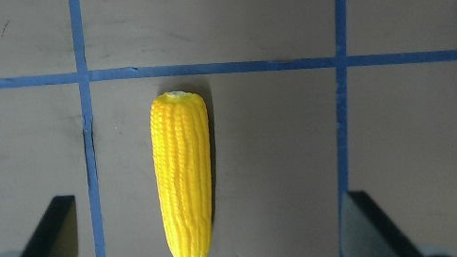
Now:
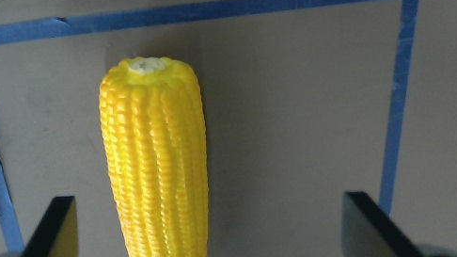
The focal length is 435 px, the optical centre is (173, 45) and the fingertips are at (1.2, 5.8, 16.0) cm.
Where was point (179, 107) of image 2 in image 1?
[191, 115]
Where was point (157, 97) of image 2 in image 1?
[179, 108]
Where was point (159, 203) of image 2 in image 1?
[178, 173]
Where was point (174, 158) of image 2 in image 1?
[187, 145]
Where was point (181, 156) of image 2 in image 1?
[191, 144]
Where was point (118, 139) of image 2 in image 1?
[158, 132]
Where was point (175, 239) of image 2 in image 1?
[187, 200]
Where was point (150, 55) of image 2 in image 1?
[180, 90]
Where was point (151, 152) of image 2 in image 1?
[175, 140]
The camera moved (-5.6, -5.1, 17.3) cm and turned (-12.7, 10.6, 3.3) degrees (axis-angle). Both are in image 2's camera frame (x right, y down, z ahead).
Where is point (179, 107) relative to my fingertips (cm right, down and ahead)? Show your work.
Match in image 1: (191, 115)
Lens distortion: small
With the camera's turn undone = (191, 115) rotated by (12.7, -10.6, -3.3) degrees = (111, 19)
Disparity in y = 19 - 107 = -88 px
Pixels from centre = 19 - 45 = -26 px
Depth = (focal length * move down - pixels from centre * move ahead) / disparity = (435 * (-5.1) - (-26) * 17.3) / (-88) = (-2218.5 - (-449.8)) / (-88) = -1768.7 / (-88) = 20.1 cm
Right of the camera = (x - centre x) * depth / focal length = (179 - 173) * 20.1 / 435 = 0.3 cm
Down from the camera = (y - centre y) * depth / focal length = (107 - 45) * 20.1 / 435 = 2.9 cm
Offset = (right, down, depth) - fingertips = (0.3, 2.9, 20.1) - (1.2, 5.8, 16.0) = (-0.9, -2.9, 4.1) cm
Is that point where the fingertips would close? no
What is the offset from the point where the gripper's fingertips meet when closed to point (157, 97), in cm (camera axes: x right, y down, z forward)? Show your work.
Match in image 1: (179, 108)
Lens distortion: small
With the camera's turn undone = (179, 108) rotated by (12.7, -10.6, -3.3) degrees = (99, 13)
Disparity in y = 13 - 97 = -84 px
Pixels from centre = 13 - 45 = -32 px
Depth = (focal length * move down - pixels from centre * move ahead) / disparity = (435 * (-5.1) - (-32) * 17.3) / (-84) = (-2218.5 - (-553.6)) / (-84) = -1664.9 / (-84) = 19.8 cm
Right of the camera = (x - centre x) * depth / focal length = (157 - 173) * 19.8 / 435 = -0.7 cm
Down from the camera = (y - centre y) * depth / focal length = (97 - 45) * 19.8 / 435 = 2.4 cm
Offset = (right, down, depth) - fingertips = (-0.7, 2.4, 19.8) - (1.2, 5.8, 16.0) = (-1.9, -3.4, 3.8) cm
Is that point where the fingertips would close? no
